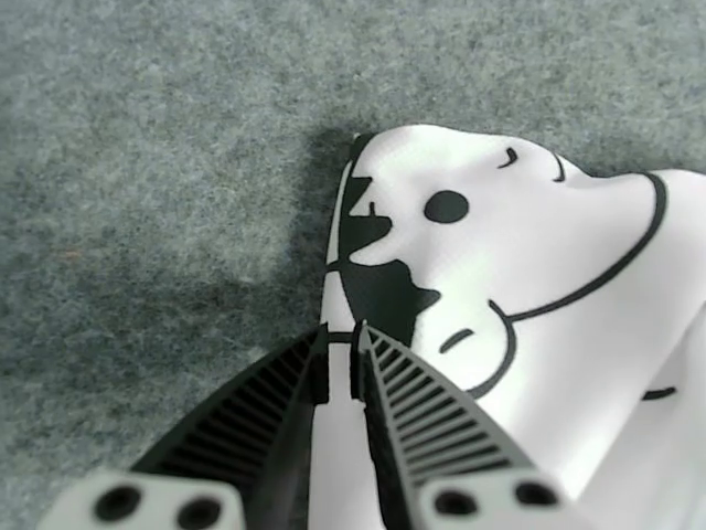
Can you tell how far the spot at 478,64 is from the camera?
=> Its depth is about 16.7 cm.
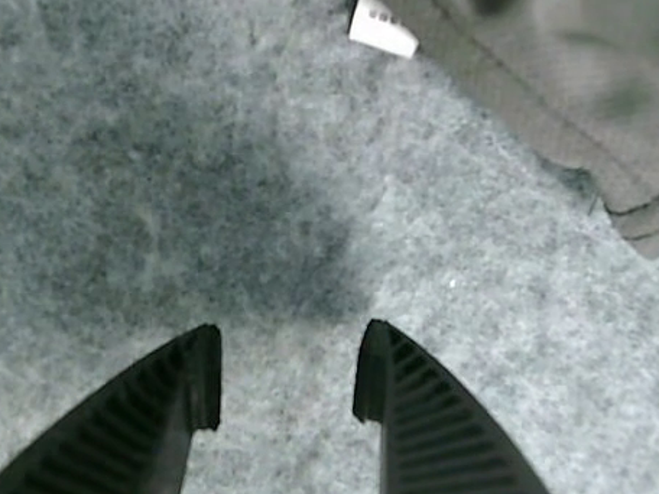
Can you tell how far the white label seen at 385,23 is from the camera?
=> Its depth is about 13.6 cm.
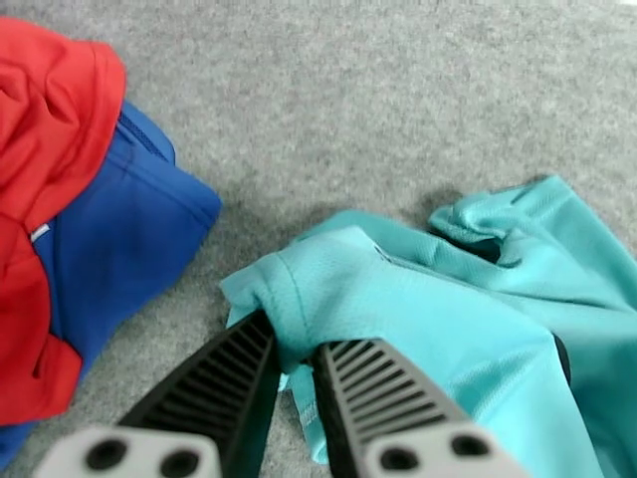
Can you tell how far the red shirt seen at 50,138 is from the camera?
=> Its depth is about 24.4 cm.
